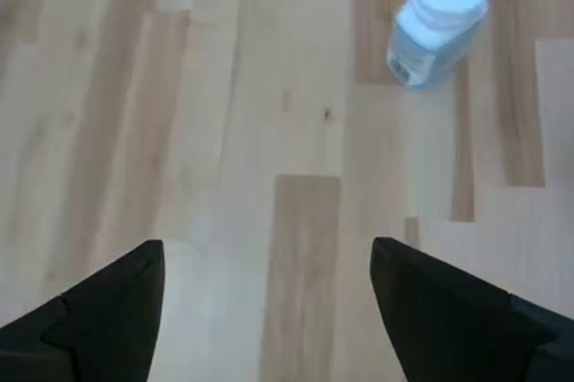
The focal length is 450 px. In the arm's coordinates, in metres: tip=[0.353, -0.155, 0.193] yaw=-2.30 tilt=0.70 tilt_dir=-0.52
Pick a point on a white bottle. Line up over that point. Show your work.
White bottle: pixel (437, 19)
Where the gripper would land: (294, 306)
Offset right in the image ≈ 0.093 m
Offset up in the image ≈ 0.156 m
Image right, in the arm's axes = (cos(yaw), sin(yaw)) = (cos(-2.30), sin(-2.30)) = (-0.666, -0.746)
Image up, in the arm's axes = (-sin(yaw), cos(yaw)) = (0.746, -0.666)
Move = offset right × image right + offset up × image up = 0.093 × (-0.666, -0.746) + 0.156 × (0.746, -0.666) = (0.054, -0.173) m
Goal = tip + move = (0.353, -0.155) + (0.054, -0.173) = (0.407, -0.328) m
Length of the move = √(0.054² + (-0.173)²) = 0.181 m
Lined up before the move (within 0.02 m)? 0.181 ≥ 0.02, so no
